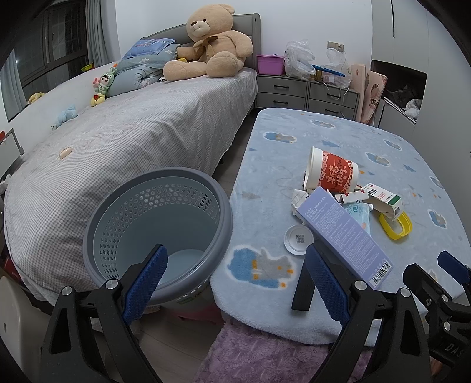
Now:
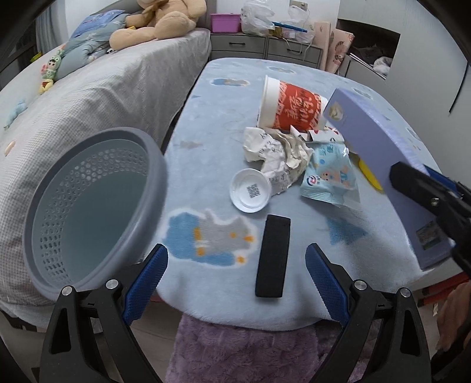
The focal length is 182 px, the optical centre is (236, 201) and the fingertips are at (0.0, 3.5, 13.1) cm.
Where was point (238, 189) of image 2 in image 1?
[289, 237]
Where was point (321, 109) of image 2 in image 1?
[353, 175]
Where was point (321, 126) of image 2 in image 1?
[351, 188]
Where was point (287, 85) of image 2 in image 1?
[328, 155]
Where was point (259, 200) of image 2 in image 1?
[303, 246]
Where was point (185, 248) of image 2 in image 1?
[244, 273]
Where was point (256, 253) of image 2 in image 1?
[294, 281]
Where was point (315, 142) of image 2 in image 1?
[345, 203]
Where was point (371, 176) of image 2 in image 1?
[388, 227]
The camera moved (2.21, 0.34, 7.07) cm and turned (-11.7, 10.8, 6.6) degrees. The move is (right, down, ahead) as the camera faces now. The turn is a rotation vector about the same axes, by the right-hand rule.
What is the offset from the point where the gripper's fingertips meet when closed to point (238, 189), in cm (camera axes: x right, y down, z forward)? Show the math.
Same point in image 1: (289, 237)
Lens distortion: too large to triangulate
Estimated depth ≈ 18.0 cm
Right of the camera = (x − centre x) × depth ÷ focal length = (238 − 236) × 18.0 ÷ 182 = 0.2 cm
Down from the camera = (y − centre y) × depth ÷ focal length = (189 − 201) × 18.0 ÷ 182 = -1.2 cm
From the fingertips = (right, down, depth) − fingertips = (0.2, -1.2, 18.0) − (0.0, 3.5, 13.1) = (0.2, -4.7, 4.9) cm
Would the fingertips close on that exact spot? no
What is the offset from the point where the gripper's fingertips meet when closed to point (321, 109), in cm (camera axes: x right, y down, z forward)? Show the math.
Same point in image 1: (353, 175)
Lens distortion: too large to triangulate
Estimated depth ≈ 17.4 cm
Right of the camera ≈ 9.9 cm
Down from the camera ≈ -10.6 cm
From the fingertips = (right, down, depth) − fingertips = (9.9, -10.6, 17.4) − (0.0, 3.5, 13.1) = (9.9, -14.1, 4.3) cm
Would the fingertips close on that exact spot? no
